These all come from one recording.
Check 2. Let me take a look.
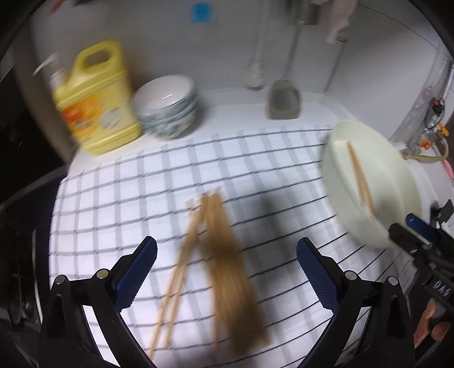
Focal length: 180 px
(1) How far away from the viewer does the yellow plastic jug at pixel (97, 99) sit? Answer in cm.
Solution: Its depth is about 20.4cm.
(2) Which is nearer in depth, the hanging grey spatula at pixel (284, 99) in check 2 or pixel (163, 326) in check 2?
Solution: Should be pixel (163, 326) in check 2.
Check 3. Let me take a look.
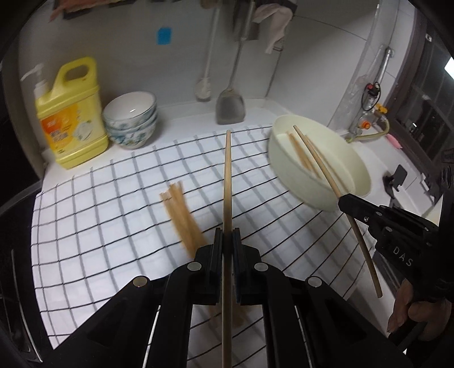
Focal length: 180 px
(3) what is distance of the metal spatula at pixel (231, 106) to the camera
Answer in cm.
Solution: Close to 42.9cm.
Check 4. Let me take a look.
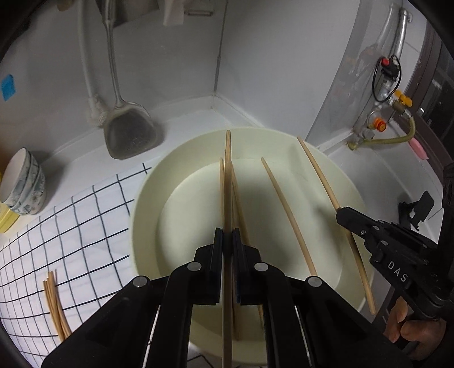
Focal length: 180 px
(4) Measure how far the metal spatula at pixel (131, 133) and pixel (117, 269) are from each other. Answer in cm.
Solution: Just about 21.6cm.
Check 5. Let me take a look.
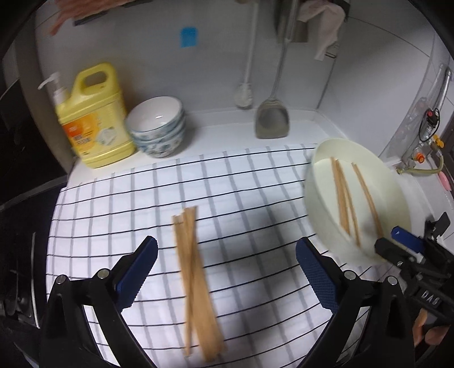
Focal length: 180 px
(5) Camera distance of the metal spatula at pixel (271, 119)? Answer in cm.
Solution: About 37.1cm from the camera.
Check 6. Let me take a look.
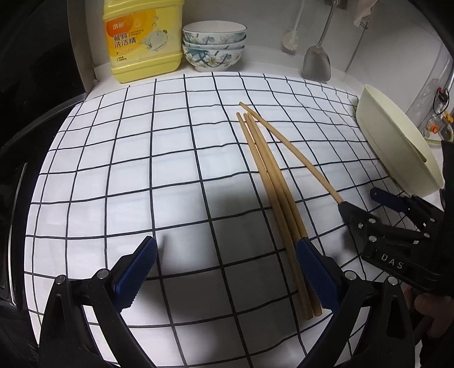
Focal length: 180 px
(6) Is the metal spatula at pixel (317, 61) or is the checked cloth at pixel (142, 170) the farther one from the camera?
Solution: The metal spatula, by depth.
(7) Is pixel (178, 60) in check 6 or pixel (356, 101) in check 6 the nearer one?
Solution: I'd say pixel (178, 60) in check 6.
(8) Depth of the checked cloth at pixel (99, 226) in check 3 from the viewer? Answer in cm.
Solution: Looks like 22.1cm.
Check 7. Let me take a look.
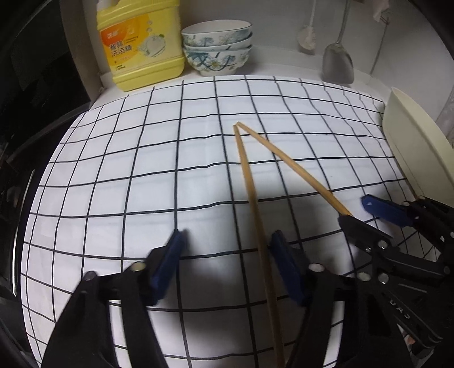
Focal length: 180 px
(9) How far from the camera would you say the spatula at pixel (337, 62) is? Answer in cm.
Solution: Looks like 23.6cm.
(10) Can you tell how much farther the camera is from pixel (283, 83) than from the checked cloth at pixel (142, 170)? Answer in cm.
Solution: Roughly 7.2cm.
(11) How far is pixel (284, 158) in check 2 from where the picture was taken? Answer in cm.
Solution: I'd estimate 32.2cm.
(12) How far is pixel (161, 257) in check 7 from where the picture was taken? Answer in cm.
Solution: Close to 8.1cm.
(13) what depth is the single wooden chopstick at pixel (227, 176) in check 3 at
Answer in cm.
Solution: Its depth is about 15.8cm.
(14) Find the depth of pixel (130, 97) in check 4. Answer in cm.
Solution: Roughly 28.0cm from the viewpoint.
